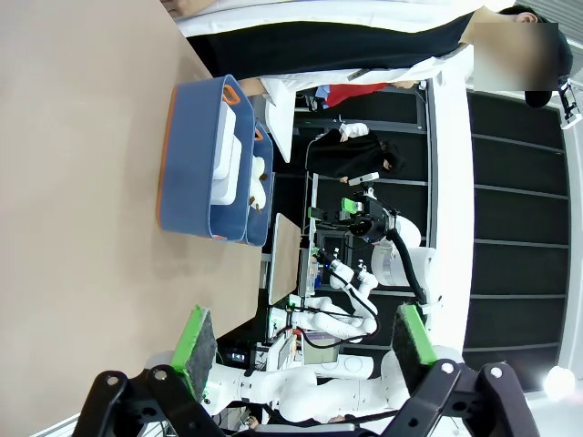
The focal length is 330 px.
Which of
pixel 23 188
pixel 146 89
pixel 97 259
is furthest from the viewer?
pixel 146 89

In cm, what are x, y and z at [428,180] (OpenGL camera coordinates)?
(186.7, 58.1, -420.3)

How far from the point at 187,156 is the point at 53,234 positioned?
24.5 centimetres

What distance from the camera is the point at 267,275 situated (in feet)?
6.62

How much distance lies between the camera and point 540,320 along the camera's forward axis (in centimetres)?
371.4

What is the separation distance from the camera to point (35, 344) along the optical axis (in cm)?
24.5

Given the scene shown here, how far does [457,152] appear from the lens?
4.05m

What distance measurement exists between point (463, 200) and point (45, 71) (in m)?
4.53

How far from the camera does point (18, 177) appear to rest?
22.9cm

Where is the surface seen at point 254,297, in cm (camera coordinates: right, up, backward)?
(-12.7, -25.7, -112.7)

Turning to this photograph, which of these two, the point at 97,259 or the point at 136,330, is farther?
the point at 136,330

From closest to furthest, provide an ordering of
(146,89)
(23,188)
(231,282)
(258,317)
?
(23,188) → (146,89) → (231,282) → (258,317)

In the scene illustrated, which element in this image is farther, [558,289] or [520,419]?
[558,289]

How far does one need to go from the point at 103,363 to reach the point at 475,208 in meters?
4.57

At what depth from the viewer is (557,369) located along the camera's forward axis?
2.06 meters

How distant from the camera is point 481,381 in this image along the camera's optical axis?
0.271 ft

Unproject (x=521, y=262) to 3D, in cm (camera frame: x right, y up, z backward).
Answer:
(324.0, -55.1, -383.6)

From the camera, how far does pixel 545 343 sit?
12.016ft

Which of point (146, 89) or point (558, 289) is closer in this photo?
point (146, 89)

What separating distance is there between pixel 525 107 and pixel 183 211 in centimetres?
544.7

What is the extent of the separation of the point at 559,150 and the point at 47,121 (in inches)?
227.32

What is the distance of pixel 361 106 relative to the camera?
14.713ft

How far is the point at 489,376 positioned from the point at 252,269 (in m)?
1.03
